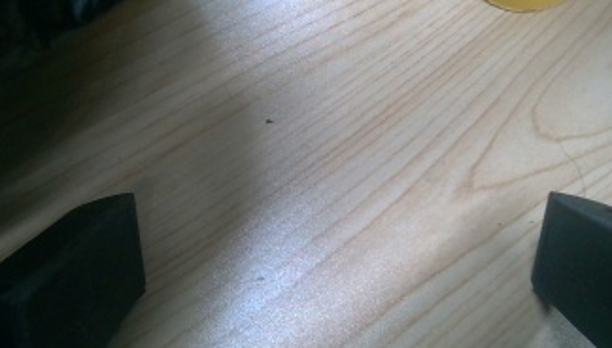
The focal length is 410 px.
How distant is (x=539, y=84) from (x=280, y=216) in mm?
91

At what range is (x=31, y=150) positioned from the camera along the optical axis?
115 mm

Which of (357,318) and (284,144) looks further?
(284,144)

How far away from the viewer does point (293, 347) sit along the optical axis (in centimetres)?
9.3

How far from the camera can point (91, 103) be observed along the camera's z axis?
0.12 metres

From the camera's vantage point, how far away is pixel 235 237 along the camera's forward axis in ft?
0.34

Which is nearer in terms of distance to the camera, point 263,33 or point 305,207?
point 305,207

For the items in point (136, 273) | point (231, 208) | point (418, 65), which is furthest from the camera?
point (418, 65)

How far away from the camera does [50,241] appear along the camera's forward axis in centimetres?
6.5

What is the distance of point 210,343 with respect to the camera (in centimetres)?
9.3

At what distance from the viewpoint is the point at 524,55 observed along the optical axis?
5.30 inches

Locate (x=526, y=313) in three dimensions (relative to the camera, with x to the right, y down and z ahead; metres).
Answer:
(0.053, 0.033, 0.098)

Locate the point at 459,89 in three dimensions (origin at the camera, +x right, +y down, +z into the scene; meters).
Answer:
(0.047, -0.026, 0.128)

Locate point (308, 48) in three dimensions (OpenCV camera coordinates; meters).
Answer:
(0.001, -0.040, 0.134)

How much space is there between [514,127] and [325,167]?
2.27 inches

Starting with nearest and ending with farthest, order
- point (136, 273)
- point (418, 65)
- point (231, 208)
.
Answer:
1. point (136, 273)
2. point (231, 208)
3. point (418, 65)

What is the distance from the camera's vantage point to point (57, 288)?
0.188 ft

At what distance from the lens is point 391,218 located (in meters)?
0.11

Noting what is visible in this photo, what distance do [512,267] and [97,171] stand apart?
113mm

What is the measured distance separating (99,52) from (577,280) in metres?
0.14

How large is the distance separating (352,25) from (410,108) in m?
0.04

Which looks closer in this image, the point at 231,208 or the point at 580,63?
the point at 231,208

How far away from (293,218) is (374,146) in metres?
0.03
